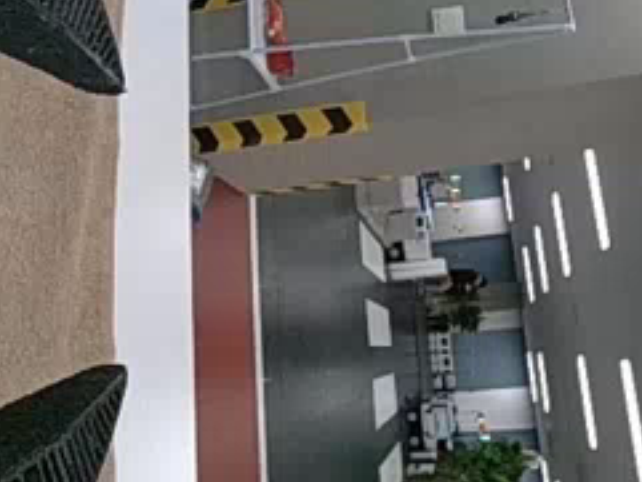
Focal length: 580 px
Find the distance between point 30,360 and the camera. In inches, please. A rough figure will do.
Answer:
15 in
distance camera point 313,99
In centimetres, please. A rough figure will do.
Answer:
233 cm
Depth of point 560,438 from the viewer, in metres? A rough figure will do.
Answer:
10.49 m
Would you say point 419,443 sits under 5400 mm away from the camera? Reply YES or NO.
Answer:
NO
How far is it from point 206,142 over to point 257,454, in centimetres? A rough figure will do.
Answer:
169 cm
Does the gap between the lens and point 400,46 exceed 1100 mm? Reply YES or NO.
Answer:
YES
